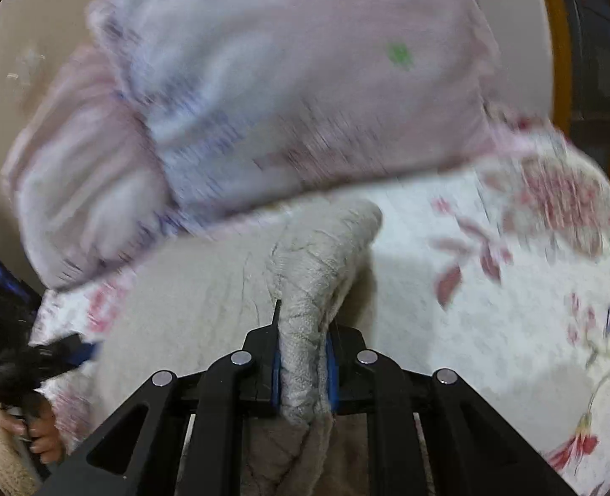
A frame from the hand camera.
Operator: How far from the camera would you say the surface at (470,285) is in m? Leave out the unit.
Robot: 0.152
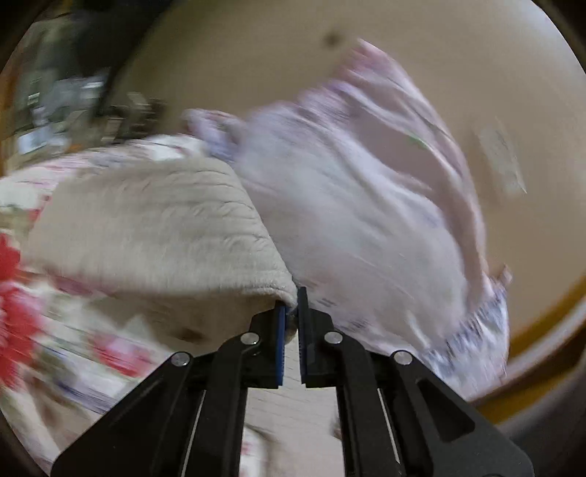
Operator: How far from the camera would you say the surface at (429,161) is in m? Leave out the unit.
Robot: 0.255
